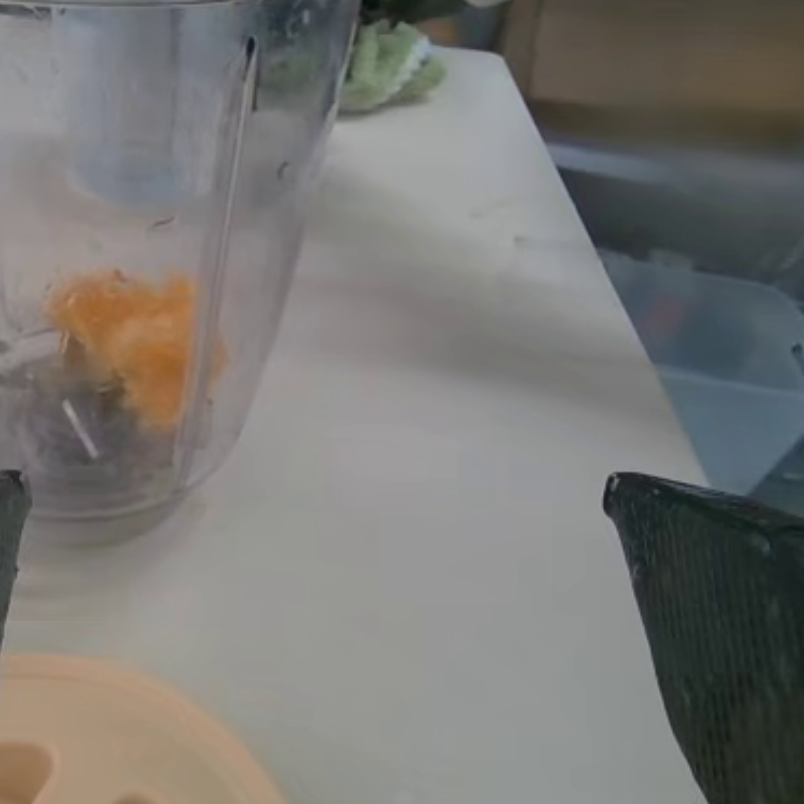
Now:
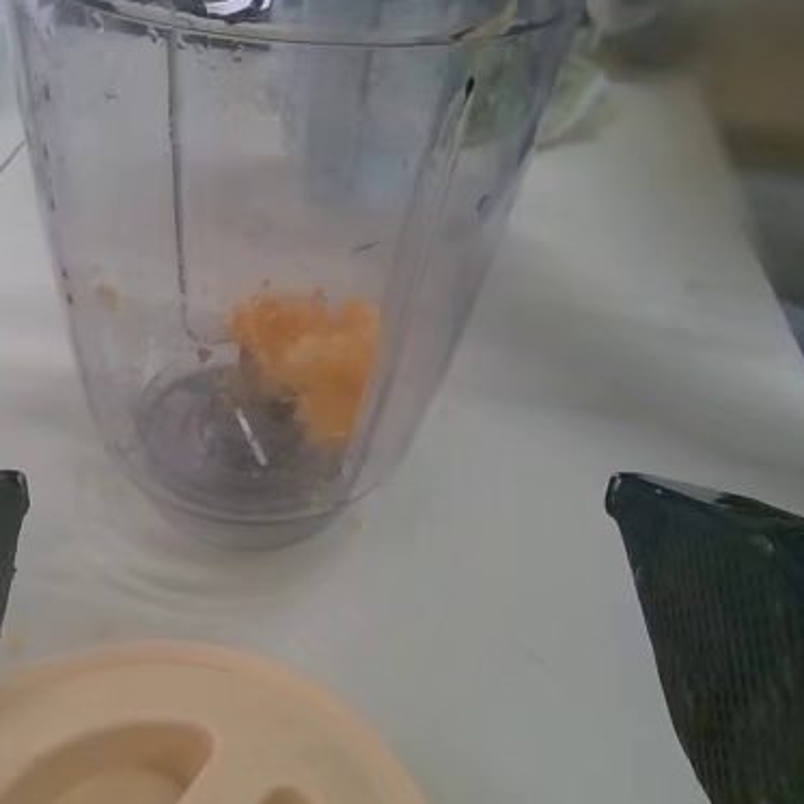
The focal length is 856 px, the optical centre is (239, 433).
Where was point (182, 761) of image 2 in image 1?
[22, 783]
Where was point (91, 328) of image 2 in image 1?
out of view
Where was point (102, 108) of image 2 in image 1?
out of view
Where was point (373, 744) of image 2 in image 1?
[222, 738]
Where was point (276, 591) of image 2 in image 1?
[120, 587]
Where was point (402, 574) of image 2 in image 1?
[248, 556]
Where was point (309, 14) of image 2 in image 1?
out of view
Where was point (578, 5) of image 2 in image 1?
out of view
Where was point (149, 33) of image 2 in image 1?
out of view
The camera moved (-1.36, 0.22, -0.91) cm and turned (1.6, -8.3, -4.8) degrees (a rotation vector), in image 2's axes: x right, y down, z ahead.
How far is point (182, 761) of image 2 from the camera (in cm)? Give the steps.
In image 1: (22, 783)
Lens distortion: small
With the camera's turn undone = (22, 783) rotated by (-1.6, 8.3, 4.8) degrees = (120, 787)
Disparity in x = 120 − 182 = -62 px
Pixels from centre = 120 − 239 = -119 px
Depth = (focal length × move right − pixels from centre × move ahead) ÷ disparity = (856 × (-1.36) − (-119) × (-0.91)) ÷ (-62) = (-1164.16 − 108.29) ÷ (-62) = -1272.45 ÷ (-62) = 20.5 cm
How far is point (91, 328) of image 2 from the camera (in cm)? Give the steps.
In image 1: out of view, so can't triangulate
Depth ≈ 21.2 cm
